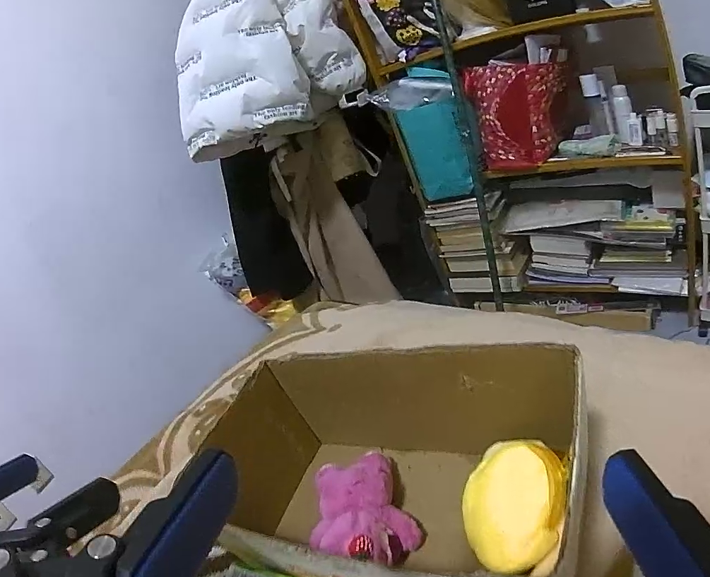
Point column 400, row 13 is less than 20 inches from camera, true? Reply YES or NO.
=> NO
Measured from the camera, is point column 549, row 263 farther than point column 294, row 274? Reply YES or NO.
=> NO
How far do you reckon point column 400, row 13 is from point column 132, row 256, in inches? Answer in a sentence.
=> Measured point to point, point column 400, row 13 and point column 132, row 256 are 38.6 inches apart.
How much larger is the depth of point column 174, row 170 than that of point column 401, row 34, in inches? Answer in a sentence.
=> With point column 401, row 34 set to zero depth, point column 174, row 170 sits at 13.3 inches.
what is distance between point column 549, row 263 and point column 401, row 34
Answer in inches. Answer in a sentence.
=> The distance of point column 549, row 263 from point column 401, row 34 is about 26.5 inches.
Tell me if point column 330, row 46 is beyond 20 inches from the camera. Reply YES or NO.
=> YES
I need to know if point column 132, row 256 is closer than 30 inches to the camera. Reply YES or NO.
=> NO
